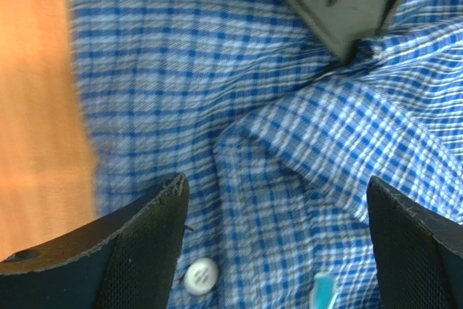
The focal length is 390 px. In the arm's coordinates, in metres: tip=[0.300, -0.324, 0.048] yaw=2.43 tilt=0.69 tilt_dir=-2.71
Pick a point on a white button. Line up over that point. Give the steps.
White button: pixel (200, 276)
Going straight down, the gripper lands at: (260, 168)
Error right in the picture ≈ -0.028 m
Error up in the picture ≈ -0.045 m
Picture right, in the arm's axes = (cos(yaw), sin(yaw)) = (cos(2.43), sin(2.43)) = (-0.757, 0.653)
Picture up, in the arm's axes = (-sin(yaw), cos(yaw)) = (-0.653, -0.757)
Move = error right · picture right + error up · picture up = -0.028 · (-0.757, 0.653) + (-0.045) · (-0.653, -0.757) = (0.051, 0.016) m
Goal = tip + move = (0.300, -0.324) + (0.051, 0.016) = (0.351, -0.308) m
Distance to move = √(0.051² + 0.016²) = 0.053 m
Lined up to begin with (within 0.02 m)? 0.053 ≥ 0.02, so no
